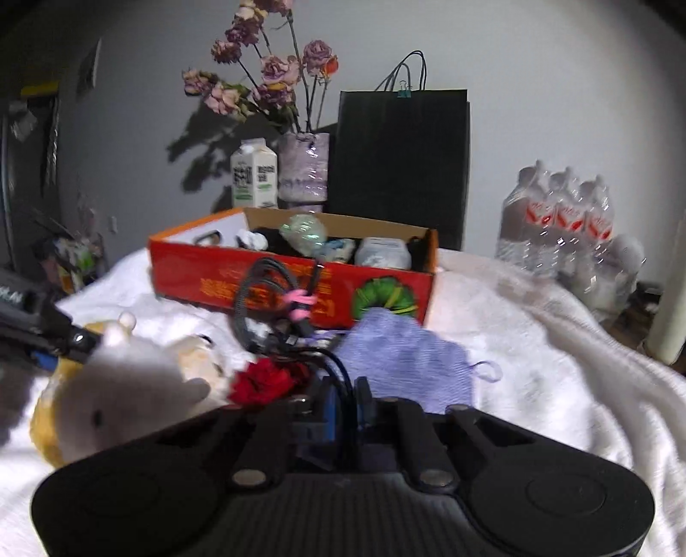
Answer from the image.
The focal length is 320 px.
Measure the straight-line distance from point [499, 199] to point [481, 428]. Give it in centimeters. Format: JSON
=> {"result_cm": 59.8}
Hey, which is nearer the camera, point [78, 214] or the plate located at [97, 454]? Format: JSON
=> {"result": null}
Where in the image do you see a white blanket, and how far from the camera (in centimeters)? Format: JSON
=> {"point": [536, 343], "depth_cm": 26.9}
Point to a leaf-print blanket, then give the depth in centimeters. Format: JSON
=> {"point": null, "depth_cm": null}
